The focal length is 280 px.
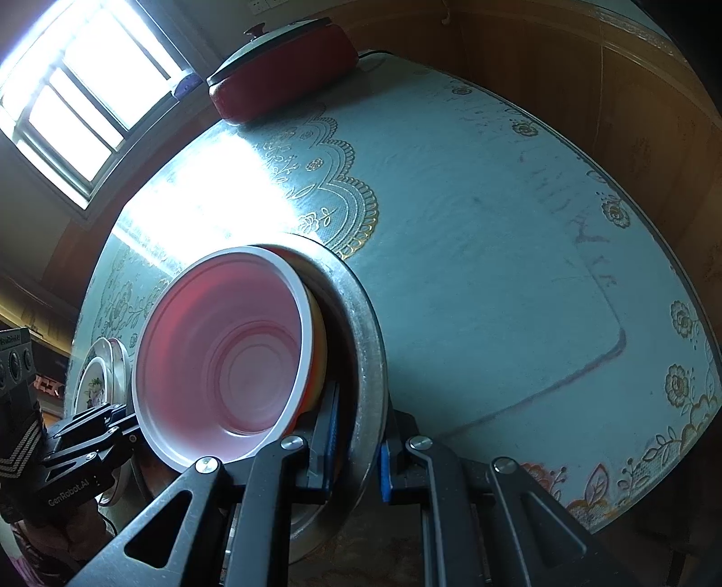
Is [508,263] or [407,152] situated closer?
[508,263]

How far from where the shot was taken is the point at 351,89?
35.0 centimetres

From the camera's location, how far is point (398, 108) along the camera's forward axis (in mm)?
267

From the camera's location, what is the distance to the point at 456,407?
127mm

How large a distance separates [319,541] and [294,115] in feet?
1.694

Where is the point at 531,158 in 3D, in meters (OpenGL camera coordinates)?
(0.149, 0.132, -0.172)

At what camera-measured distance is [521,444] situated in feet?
0.351

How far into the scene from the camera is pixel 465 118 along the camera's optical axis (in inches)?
8.66

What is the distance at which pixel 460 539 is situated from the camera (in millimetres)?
42

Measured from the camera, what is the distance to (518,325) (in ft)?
0.431

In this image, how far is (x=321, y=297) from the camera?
122mm

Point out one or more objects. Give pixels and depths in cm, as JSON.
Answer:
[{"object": "yellow bowl", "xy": [318, 334], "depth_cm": 10.7}, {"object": "steel bowl", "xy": [368, 342], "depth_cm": 10.1}, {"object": "teal patterned tablecloth", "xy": [496, 252], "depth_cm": 15.3}, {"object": "red bowl", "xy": [216, 361], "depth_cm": 15.5}]

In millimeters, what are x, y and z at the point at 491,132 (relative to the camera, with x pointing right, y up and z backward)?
(129, 174, -199)

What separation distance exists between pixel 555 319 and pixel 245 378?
180 millimetres

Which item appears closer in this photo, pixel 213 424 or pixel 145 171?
pixel 213 424

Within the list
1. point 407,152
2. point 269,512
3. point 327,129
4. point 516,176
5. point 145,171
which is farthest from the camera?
point 145,171

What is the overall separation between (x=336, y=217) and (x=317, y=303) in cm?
11.8

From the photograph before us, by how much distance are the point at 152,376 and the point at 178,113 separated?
58.82 inches
